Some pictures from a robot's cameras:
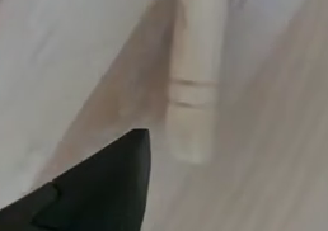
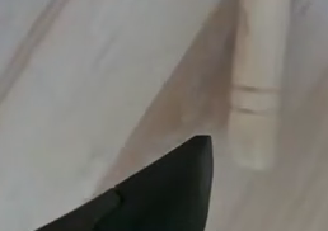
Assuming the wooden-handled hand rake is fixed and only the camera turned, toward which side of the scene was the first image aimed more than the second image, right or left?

right

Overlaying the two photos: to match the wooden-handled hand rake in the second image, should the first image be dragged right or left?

right

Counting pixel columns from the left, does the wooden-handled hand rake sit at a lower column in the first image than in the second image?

yes

